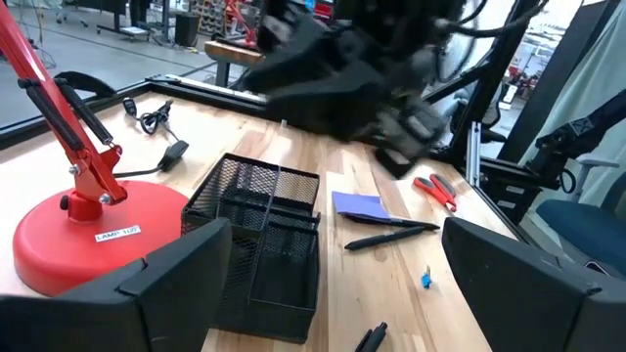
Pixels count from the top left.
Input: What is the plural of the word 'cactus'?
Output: Cacti or cactuses.
Input: Tell which is farther away: the surface at (x=606, y=61) or the surface at (x=238, y=270).
Output: surface at (x=606, y=61)
Input: From the camera, how far is the organizer at (x=260, y=235), in cm?
Output: 22.5
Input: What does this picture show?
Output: It shows a wooden work table with desk supplies and a lamp on it, seen from a robot's gripper, with another robot arm overhead.
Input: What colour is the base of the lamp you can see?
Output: The lamp's base is red.
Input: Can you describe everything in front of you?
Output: I'm looking at a wooden tabletop with a lamp, a black mesh organizer, some pens, a purple pad of paper and a pair of scissors on it. A blurry dark robot arm reaches in from above, and dark gripper fingers show at the bottom corners. Behind the table is a workshop-like room with a grey floor and a blue chair off to the right.
